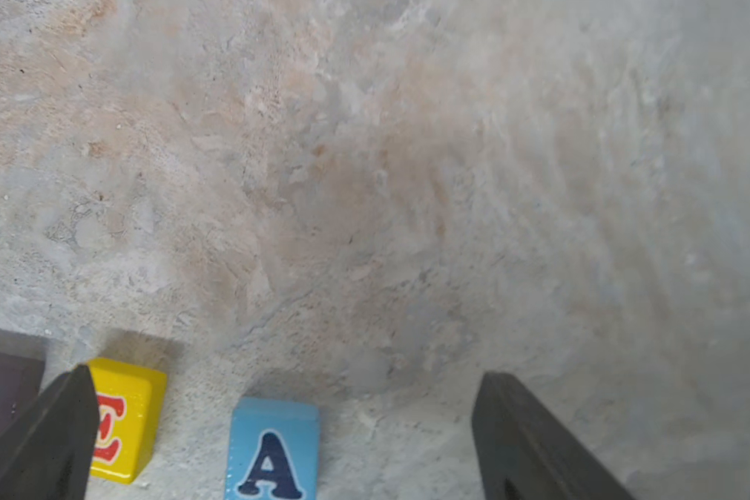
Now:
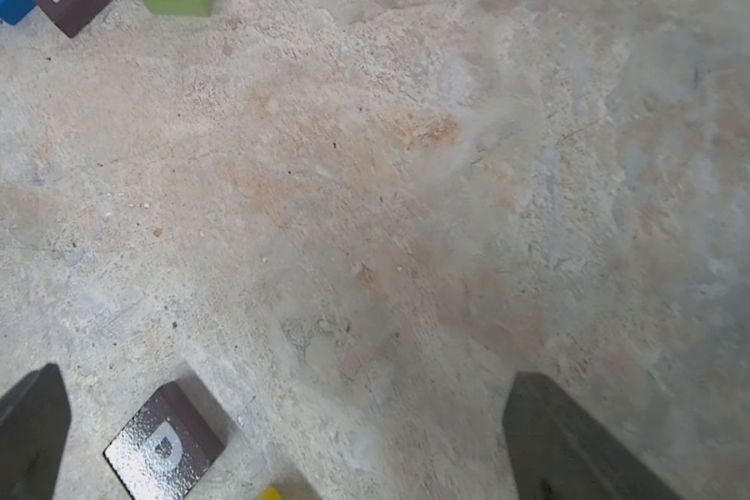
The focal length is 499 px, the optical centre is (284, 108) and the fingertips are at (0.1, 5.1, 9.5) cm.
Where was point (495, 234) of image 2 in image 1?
[176, 54]
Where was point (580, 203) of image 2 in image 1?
out of view
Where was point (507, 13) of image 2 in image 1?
out of view
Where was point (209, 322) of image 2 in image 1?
out of view
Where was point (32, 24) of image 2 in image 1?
out of view
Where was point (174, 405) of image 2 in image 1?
out of view
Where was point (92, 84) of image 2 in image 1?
out of view
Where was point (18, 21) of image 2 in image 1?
out of view
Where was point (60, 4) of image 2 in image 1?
out of view
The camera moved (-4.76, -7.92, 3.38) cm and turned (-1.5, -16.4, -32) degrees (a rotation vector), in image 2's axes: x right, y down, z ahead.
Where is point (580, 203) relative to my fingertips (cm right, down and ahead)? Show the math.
Same point in image 1: out of view, so can't triangulate
Depth ≈ 19.3 cm
Right of the camera ≈ 11.5 cm
Down from the camera ≈ 3.4 cm
From the fingertips = (right, down, depth) − fingertips = (11.5, 3.4, 19.3) − (0.1, 5.1, 9.5) = (11.4, -1.7, 9.8) cm
Would the fingertips close on that exact spot? no
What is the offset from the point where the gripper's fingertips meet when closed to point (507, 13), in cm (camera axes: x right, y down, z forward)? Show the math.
Same point in image 1: out of view, so can't triangulate
Depth ≈ 22.2 cm
Right of the camera ≈ 10.0 cm
Down from the camera ≈ -4.0 cm
From the fingertips = (right, down, depth) − fingertips = (10.0, -4.0, 22.2) − (0.1, 5.1, 9.5) = (9.9, -9.1, 12.7) cm
Would the fingertips close on that exact spot? no
